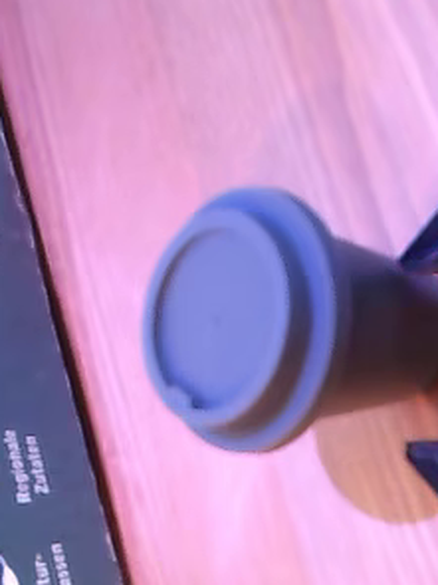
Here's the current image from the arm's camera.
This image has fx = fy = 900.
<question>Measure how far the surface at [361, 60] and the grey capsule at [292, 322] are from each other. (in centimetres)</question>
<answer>7.0 cm.</answer>
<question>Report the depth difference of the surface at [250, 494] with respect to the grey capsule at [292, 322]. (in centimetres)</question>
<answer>6.5 cm.</answer>
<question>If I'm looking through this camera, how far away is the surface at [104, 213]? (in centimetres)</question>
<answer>21.9 cm.</answer>
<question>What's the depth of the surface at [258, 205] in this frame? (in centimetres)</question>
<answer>11.8 cm.</answer>
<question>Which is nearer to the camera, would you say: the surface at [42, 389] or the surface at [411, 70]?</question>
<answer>The surface at [411, 70].</answer>
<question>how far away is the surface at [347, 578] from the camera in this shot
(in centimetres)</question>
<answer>15.3 cm.</answer>
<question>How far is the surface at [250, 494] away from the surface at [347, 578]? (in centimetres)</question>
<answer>2.8 cm.</answer>
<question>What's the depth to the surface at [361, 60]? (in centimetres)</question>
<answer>16.2 cm.</answer>
